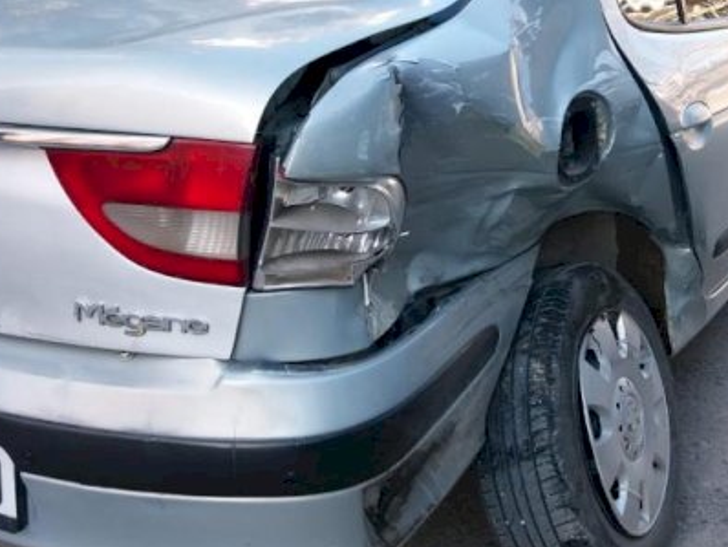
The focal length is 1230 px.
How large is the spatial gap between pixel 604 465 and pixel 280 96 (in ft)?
3.66

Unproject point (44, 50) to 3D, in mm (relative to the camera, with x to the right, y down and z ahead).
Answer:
(-506, -356, 1990)

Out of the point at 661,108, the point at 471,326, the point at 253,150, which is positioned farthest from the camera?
the point at 661,108

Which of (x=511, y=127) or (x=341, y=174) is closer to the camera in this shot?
(x=341, y=174)

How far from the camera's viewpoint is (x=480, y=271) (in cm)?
223

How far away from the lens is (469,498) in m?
3.08

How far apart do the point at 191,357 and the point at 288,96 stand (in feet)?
1.41

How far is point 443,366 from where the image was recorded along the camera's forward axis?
2.08 m

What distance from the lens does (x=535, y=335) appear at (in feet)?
7.92

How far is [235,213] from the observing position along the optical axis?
186 centimetres

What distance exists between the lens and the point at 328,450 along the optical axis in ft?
6.21

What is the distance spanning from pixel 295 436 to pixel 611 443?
0.91 metres

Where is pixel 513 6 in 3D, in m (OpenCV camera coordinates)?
(0.29, -0.51, 2.34)

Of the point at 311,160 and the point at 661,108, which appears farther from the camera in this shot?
the point at 661,108

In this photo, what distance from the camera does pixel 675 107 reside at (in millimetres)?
2746

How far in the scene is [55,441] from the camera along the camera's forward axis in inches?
78.4

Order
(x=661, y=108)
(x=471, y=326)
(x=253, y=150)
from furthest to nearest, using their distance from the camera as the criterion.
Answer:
(x=661, y=108) → (x=471, y=326) → (x=253, y=150)

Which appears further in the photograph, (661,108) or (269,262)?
(661,108)

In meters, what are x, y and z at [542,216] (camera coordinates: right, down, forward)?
(0.35, -0.11, 2.37)

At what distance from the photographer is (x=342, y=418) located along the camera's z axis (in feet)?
6.20

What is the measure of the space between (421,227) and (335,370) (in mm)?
292

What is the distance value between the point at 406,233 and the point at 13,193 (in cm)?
62

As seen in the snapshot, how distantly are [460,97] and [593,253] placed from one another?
31.3 inches
